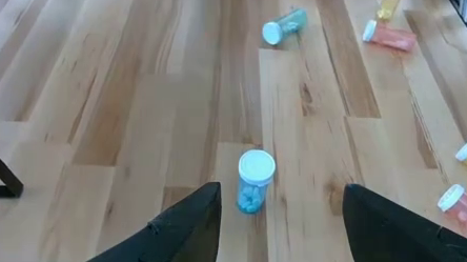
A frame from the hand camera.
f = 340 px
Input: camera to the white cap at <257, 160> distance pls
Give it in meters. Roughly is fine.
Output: 0.24 meters
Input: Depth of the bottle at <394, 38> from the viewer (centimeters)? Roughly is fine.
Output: 44 centimeters
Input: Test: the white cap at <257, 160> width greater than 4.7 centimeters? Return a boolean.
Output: False
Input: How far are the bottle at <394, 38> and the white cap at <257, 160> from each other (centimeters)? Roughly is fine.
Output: 30 centimeters
